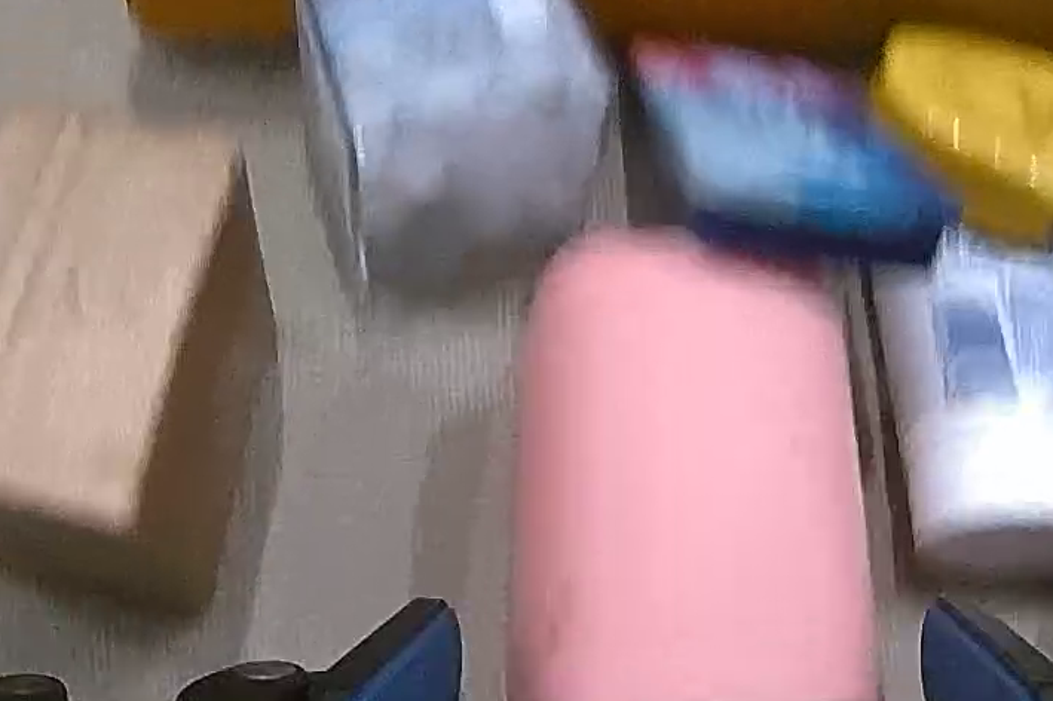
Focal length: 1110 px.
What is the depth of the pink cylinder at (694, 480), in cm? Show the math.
Actual size ~ 5.1 cm
Edge pixels: (516, 490), (862, 471)
Size in pixels = sqrt((862 - 516)**2 + (490 - 471)**2) = 347 px
Distance from the camera = focal length * actual size / size in pixels = 1110 * 5.1 / 347 = 16.3 cm
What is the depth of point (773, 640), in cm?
14.0
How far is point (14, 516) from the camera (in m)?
0.117
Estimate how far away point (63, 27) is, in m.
0.208
